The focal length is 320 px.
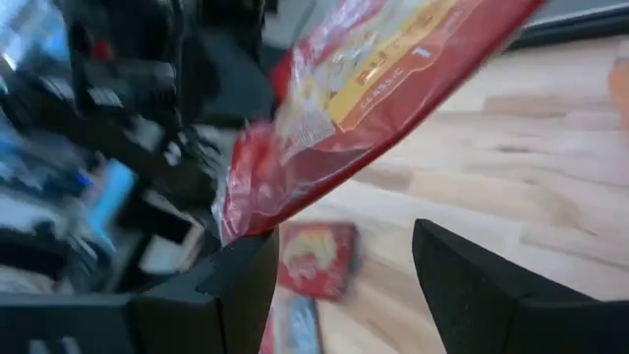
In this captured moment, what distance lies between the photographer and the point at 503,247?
1.030ft

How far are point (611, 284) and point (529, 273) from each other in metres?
0.27

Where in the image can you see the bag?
[373,80]

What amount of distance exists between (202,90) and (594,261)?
1.080 feet

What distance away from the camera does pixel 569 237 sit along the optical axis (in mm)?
282

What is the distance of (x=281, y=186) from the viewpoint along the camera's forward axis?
97 mm

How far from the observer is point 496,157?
1.184 ft

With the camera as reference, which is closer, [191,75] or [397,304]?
[191,75]

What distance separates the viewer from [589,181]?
0.29 m

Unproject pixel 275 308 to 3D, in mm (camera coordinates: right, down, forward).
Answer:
(-61, 190, 462)

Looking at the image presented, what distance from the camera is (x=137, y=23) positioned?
7.89 inches

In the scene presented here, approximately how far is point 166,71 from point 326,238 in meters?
0.33

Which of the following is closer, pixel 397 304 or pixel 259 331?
pixel 259 331

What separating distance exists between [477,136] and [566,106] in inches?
3.60

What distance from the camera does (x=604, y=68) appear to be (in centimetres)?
32.6

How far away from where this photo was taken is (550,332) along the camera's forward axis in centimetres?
5.1

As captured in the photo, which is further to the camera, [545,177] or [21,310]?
[545,177]

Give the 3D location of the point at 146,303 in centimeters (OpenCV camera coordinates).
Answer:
(-2.0, 1.4, 3.6)
